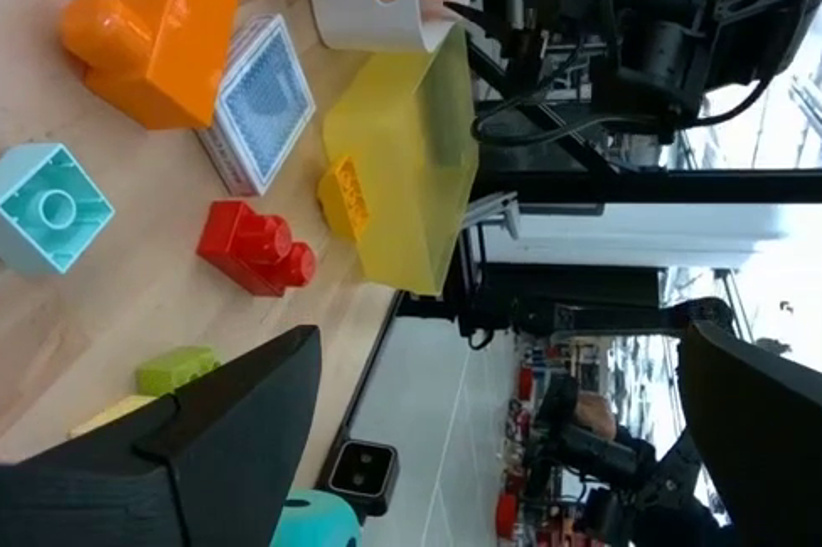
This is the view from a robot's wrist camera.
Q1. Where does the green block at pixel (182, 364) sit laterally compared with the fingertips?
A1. 0.131 meters left

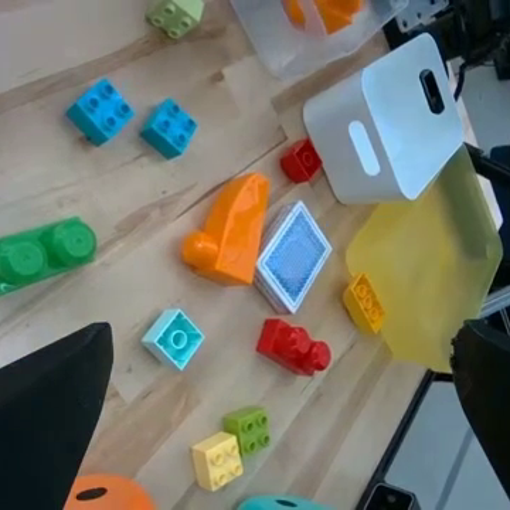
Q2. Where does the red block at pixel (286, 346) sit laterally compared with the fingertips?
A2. 0.030 meters right

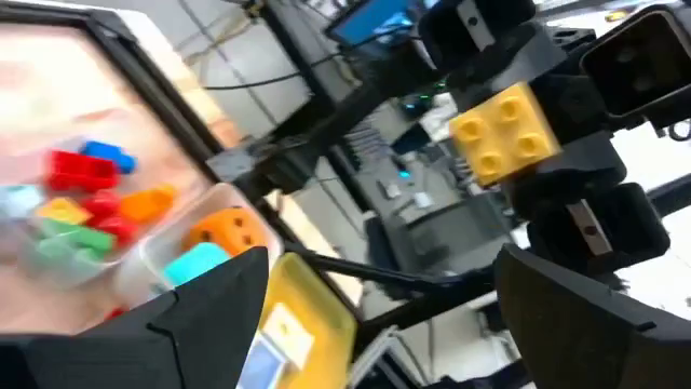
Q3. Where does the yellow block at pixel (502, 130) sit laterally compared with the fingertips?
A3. 0.048 meters right

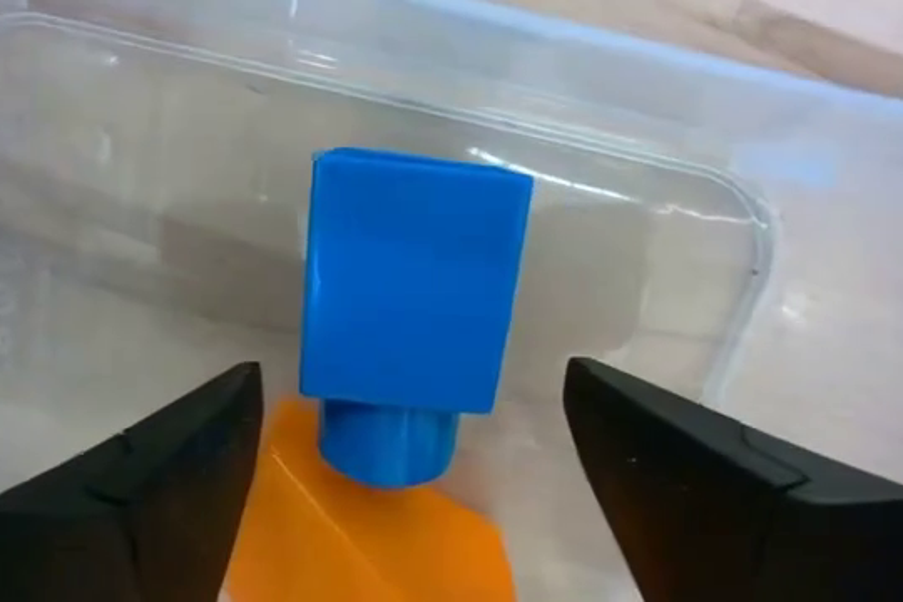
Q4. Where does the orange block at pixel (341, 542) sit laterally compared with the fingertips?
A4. 0.017 meters left

